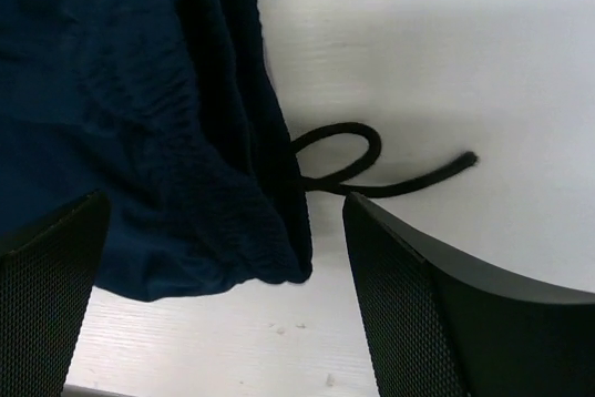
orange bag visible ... no
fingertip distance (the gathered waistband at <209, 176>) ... 41 millimeters
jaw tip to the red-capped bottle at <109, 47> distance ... not in frame
